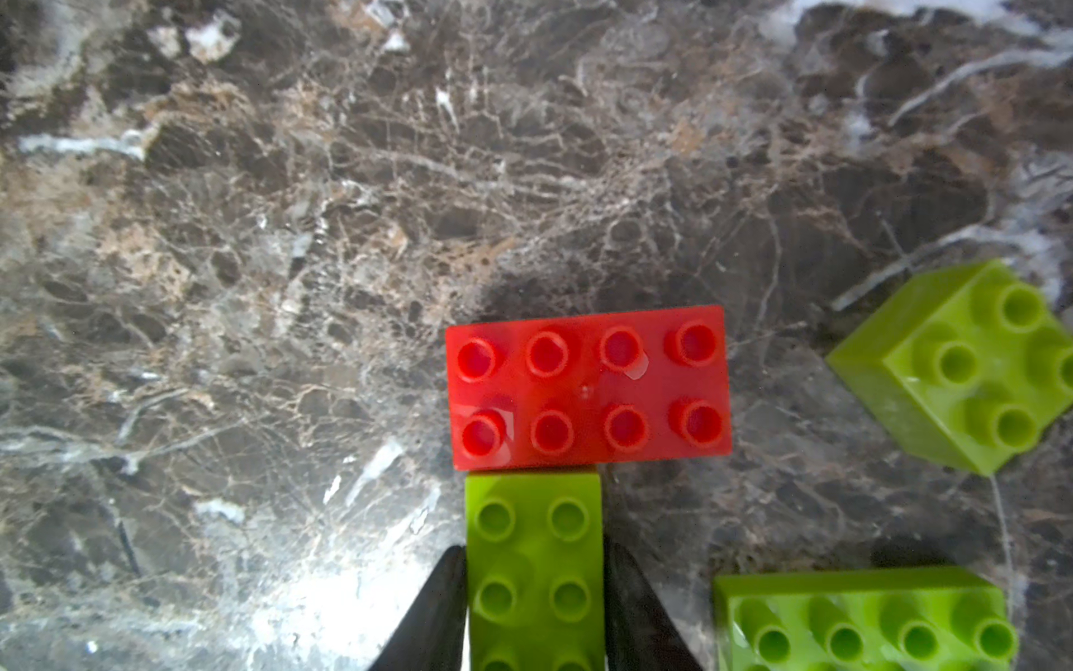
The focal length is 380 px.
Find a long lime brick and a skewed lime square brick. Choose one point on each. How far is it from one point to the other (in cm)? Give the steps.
Long lime brick: pixel (535, 605), depth ~ 8.1 cm
Skewed lime square brick: pixel (958, 365), depth ~ 8.0 cm
Gap in the image plane ~ 10.2 cm
Depth gap = 8.1 - 8.0 = 0.1 cm
Total distance = sqrt(gap in the image plane**2 + depth gap**2) = sqrt(10.2**2 + 0.1**2) = 10.2 cm
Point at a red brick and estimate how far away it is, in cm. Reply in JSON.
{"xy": [587, 387], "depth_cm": 8.4}
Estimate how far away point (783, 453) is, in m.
0.102
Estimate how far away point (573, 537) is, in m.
0.080
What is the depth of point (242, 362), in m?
0.112
